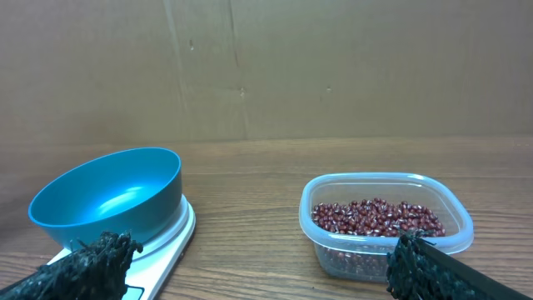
- Tool tip moves 10 centimetres along its heading. Still short of the blue bowl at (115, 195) afterwards?
- Yes.
- For a student exercise: find the displacement, in the gripper frame, from the fingertips to the white scale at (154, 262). No need to be exact.
- 13 centimetres to the left, then 17 centimetres down, then 15 centimetres forward.
- How should I move, left or right, to get my gripper in line with the blue bowl?
- Left.
